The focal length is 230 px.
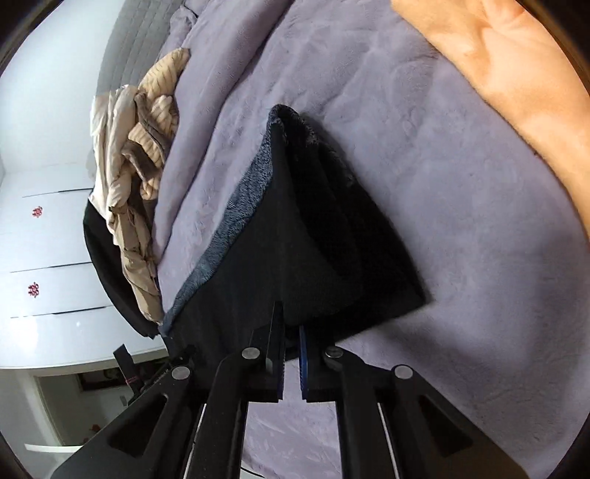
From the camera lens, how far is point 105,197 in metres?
0.450

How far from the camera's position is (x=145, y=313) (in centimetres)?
62.1

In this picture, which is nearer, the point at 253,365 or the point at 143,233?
the point at 253,365

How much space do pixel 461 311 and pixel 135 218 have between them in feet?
2.155

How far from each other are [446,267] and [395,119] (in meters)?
0.092

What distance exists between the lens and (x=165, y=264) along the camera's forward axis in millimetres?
525

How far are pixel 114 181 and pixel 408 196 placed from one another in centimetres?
60.7

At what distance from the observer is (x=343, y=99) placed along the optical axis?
13.3 cm

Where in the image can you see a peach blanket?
[516,91]

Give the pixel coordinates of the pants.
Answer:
(295,240)

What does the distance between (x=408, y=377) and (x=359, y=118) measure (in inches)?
5.82

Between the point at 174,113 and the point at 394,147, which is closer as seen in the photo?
the point at 394,147

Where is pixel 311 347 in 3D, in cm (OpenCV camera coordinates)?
(0.9, 3.8, 8.4)

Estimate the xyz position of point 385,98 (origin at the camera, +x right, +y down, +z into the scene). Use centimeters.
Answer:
(6.1, -9.6, 11.1)

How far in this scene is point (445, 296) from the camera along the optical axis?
0.105 m

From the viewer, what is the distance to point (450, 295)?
103 millimetres

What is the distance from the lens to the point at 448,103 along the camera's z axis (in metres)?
0.086

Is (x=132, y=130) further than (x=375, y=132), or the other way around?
(x=132, y=130)

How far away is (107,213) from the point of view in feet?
1.480
